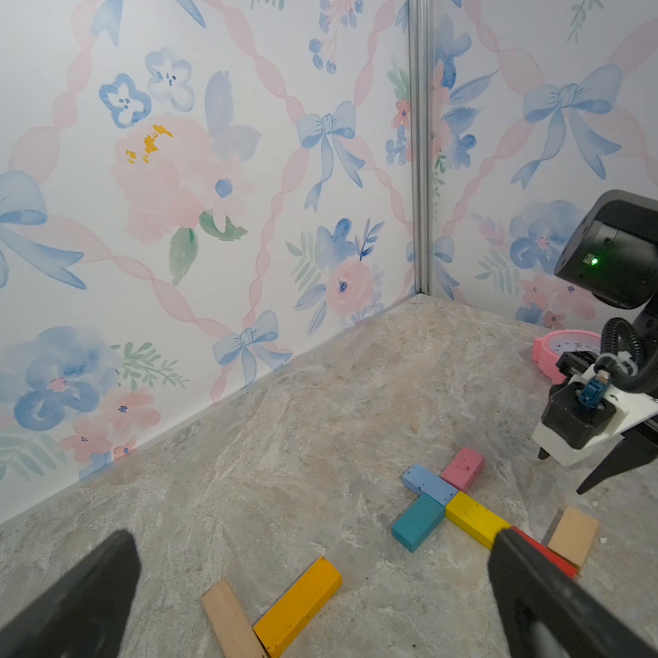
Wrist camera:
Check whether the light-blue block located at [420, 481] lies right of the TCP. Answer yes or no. yes
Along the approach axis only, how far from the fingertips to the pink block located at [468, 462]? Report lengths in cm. around 28.1 centimetres
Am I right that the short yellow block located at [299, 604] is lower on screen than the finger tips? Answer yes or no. yes
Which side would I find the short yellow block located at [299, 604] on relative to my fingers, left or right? left
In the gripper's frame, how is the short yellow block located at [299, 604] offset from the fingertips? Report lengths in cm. left by 1.6 centimetres, down by 28.7 centimetres, forward by 14.4 centimetres
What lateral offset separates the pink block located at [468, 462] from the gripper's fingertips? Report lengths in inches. right by 7.5 inches
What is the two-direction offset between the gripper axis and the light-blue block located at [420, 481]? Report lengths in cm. right by 12.7 centimetres, down by 26.3 centimetres
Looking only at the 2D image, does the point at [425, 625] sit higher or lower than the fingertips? lower
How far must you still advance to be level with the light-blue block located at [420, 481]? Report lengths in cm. around 26.3 centimetres
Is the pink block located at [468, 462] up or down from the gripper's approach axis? down
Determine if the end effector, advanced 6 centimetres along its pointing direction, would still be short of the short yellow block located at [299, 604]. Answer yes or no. yes
